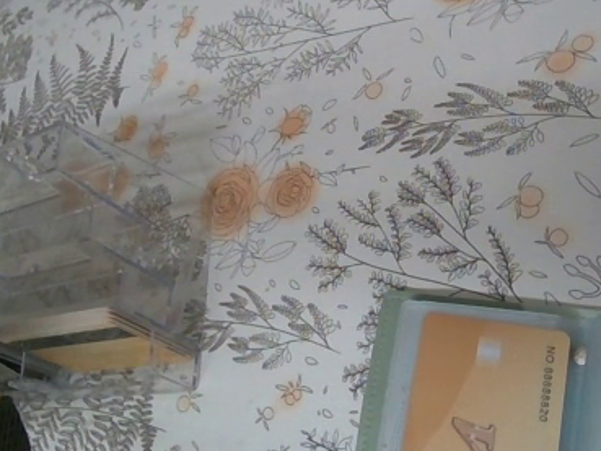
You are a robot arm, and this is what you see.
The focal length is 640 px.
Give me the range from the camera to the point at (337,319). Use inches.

Estimated at 11 in.

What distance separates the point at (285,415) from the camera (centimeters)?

28 cm.

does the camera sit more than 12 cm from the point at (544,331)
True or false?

True.

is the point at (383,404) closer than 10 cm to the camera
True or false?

False.

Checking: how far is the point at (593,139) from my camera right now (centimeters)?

24 cm or so.

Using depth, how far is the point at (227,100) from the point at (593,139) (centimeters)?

Approximately 21 cm.

